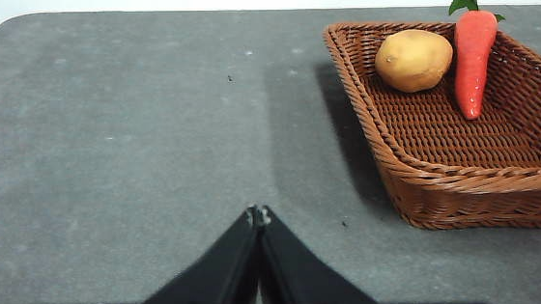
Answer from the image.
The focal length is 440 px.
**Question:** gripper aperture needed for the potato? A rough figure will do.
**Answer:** 3 inches

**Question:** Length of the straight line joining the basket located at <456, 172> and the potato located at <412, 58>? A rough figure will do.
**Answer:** 7 inches

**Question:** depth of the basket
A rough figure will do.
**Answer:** 10 inches

